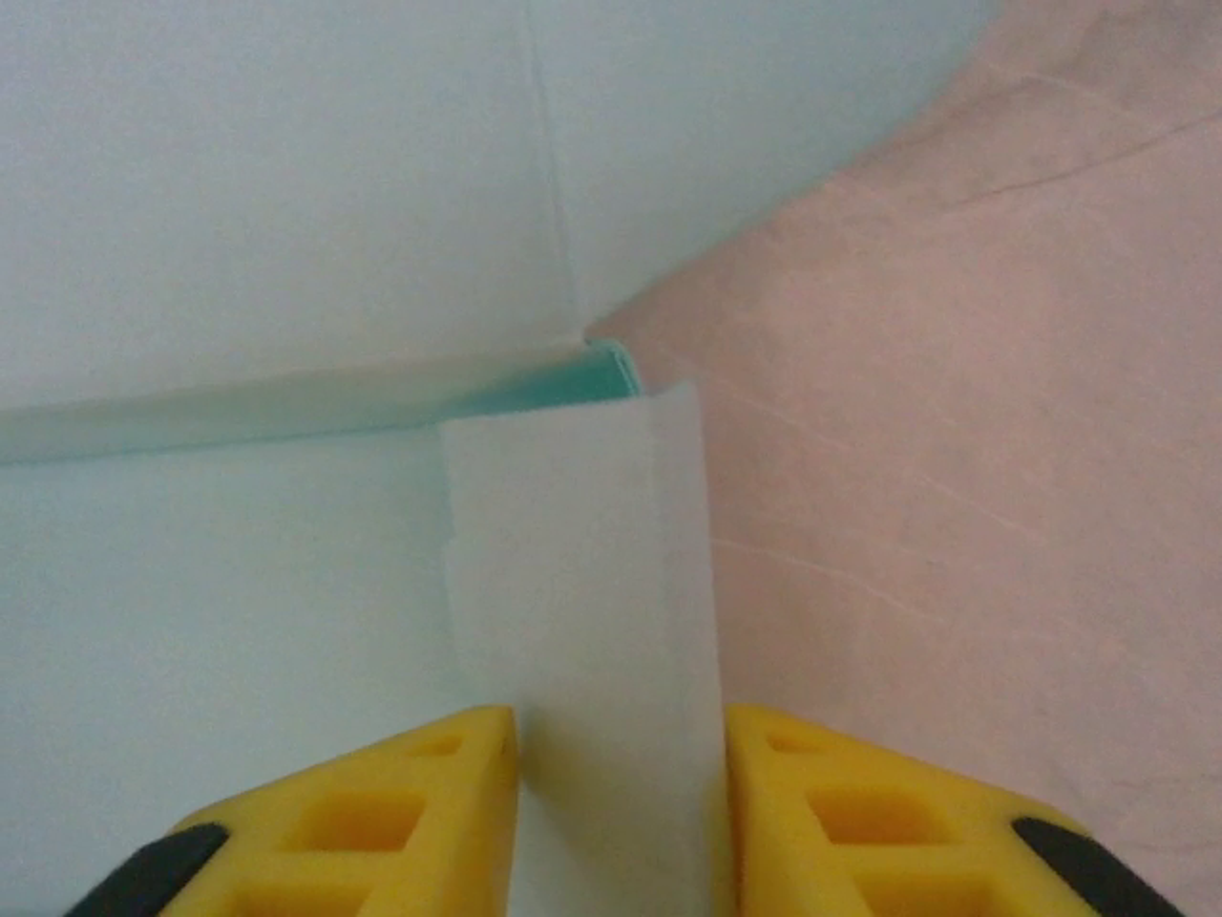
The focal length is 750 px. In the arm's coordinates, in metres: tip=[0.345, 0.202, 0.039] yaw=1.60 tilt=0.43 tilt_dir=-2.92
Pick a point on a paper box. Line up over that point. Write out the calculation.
Paper box: at (573, 553)
Where the gripper would land: (614, 744)
Gap right in the picture ≈ -0.002 m
Gap up in the picture ≈ 0.025 m
Picture right, in the arm's axes = (cos(yaw), sin(yaw)) = (cos(1.60), sin(1.60)) = (-0.029, 1.000)
Picture up, in the arm's axes = (-sin(yaw), cos(yaw)) = (-1.000, -0.029)
Move = gap right * picture right + gap up * picture up = -0.002 * (-0.029, 1.000) + 0.025 * (-1.000, -0.029) = (-0.025, -0.003) m
Target = tip + move = (0.345, 0.202) + (-0.025, -0.003) = (0.320, 0.199) m
Distance to move = sqrt((-0.025)^2 + (-0.003)^2) = 0.025 m
Lined up already (within 0.02 m)? 0.025 >= 0.02, so no
